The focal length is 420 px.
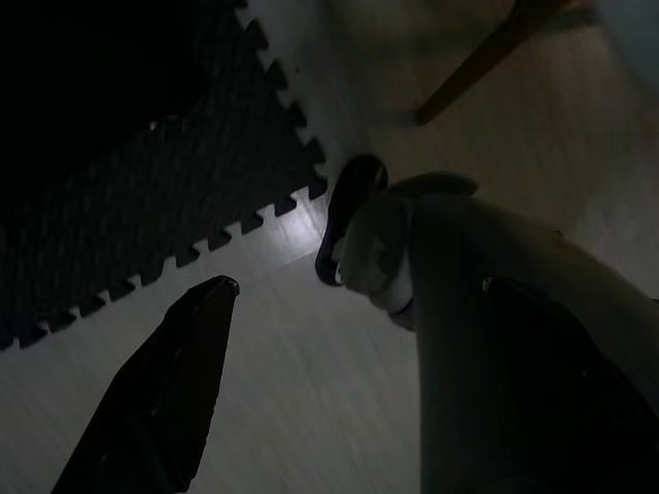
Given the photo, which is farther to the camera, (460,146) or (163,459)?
(460,146)

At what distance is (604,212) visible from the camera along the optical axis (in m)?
0.591

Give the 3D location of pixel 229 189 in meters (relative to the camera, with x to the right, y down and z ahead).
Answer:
(-0.131, -0.071, 0.528)

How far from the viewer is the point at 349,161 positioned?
56.5cm

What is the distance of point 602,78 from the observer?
0.556 meters

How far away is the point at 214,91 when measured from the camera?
49.6cm

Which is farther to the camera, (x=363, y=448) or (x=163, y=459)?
(x=363, y=448)

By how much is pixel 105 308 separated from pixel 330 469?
17.05 inches

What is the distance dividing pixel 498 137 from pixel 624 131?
17.5 centimetres

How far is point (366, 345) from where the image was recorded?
625 mm

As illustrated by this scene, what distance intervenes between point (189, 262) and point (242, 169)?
0.143 meters

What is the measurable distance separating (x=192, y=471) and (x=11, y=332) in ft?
2.090

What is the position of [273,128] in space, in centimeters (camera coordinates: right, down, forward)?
(-7.3, -14.4, 51.1)

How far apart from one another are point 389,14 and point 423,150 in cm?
17.9

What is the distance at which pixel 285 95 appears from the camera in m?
0.534

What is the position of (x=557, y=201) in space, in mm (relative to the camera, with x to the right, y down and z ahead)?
(314, -63, 585)

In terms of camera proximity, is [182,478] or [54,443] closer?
[182,478]

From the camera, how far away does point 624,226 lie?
0.596 m

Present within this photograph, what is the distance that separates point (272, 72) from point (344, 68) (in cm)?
10.1

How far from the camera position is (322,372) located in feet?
2.084

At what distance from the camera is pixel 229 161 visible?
1.695ft
